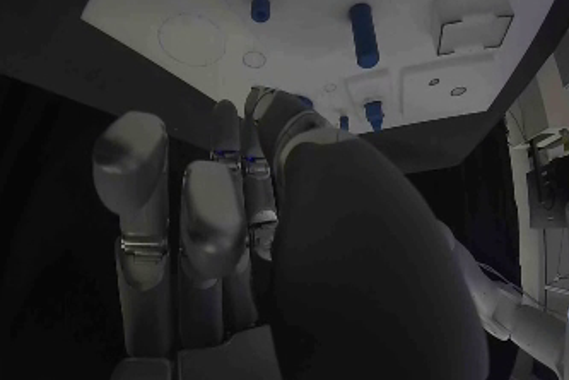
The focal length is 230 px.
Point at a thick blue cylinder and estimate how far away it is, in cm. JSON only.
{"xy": [368, 55], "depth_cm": 14.0}
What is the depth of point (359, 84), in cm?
26.0
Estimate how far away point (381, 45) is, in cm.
19.9
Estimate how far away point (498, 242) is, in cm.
102.6
